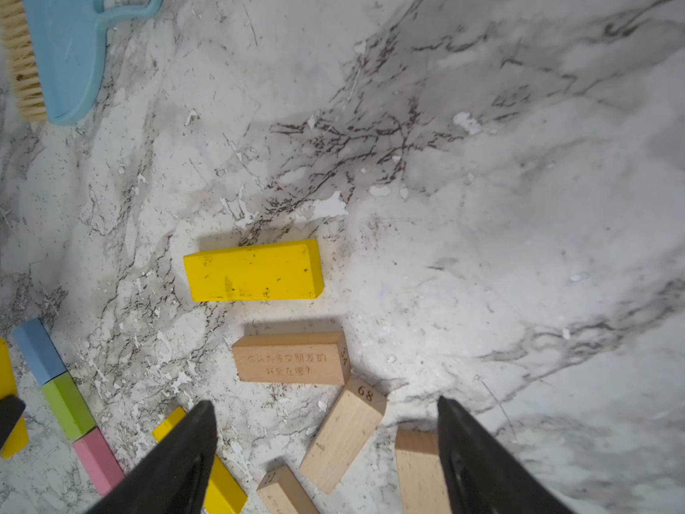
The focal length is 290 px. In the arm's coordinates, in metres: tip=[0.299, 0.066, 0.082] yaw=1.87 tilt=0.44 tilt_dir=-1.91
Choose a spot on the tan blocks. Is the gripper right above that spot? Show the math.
Tan blocks: pixel (290, 358)
Where the gripper would land: (369, 321)
Error right in the picture ≈ -0.044 m
Error up in the picture ≈ -0.024 m
Picture right, in the arm's axes = (cos(yaw), sin(yaw)) = (cos(1.87), sin(1.87)) = (-0.295, 0.956)
Picture up, in the arm's axes = (-sin(yaw), cos(yaw)) = (-0.956, -0.295)
Move = error right × picture right + error up × picture up = -0.044 × (-0.295, 0.956) + (-0.024) × (-0.956, -0.295) = (0.036, -0.035) m
New position = tip + move = (0.299, 0.066) + (0.036, -0.035) = (0.335, 0.031) m
Length of the move = √(0.036² + (-0.035)²) = 0.050 m
Lined up (within 0.02 m)? 0.050 ≥ 0.02, so no
